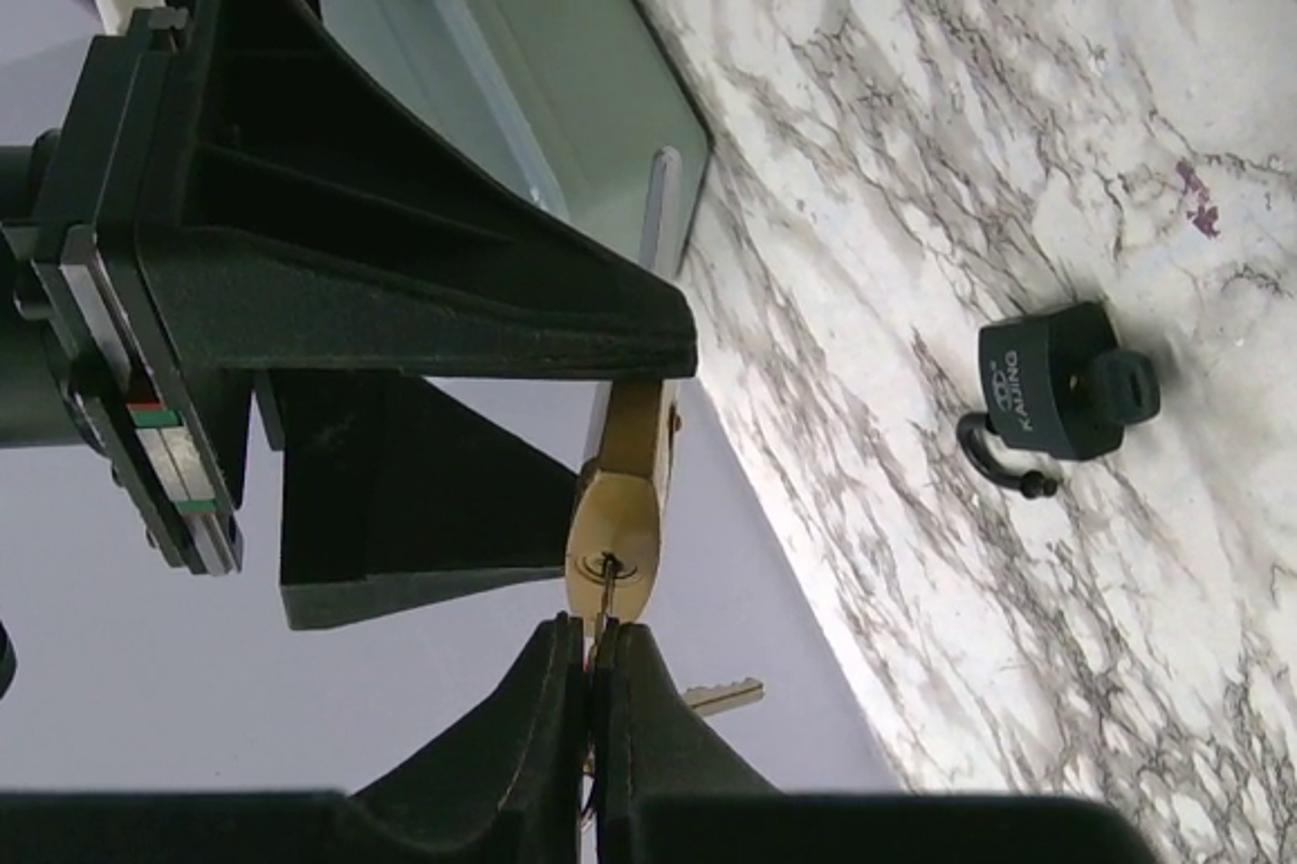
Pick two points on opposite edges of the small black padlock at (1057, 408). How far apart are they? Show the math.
True span ≈ 6.6 cm
Opposite edges: (985, 326), (1098, 454)
Span in the image = √((1098 − 985)² + (454 − 326)²) = 171 px
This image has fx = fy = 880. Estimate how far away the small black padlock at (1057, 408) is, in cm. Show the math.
Distance from the camera = focal length × true span ÷ span in the image = 880 × 6.6 ÷ 171 = 34.0 cm
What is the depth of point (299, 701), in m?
0.68
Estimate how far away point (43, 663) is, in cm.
65.6
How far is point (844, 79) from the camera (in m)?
0.40
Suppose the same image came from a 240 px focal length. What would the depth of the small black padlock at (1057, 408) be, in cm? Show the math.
Distance from the camera = focal length × true span ÷ span in the image = 240 × 6.6 ÷ 171 = 9.3 cm
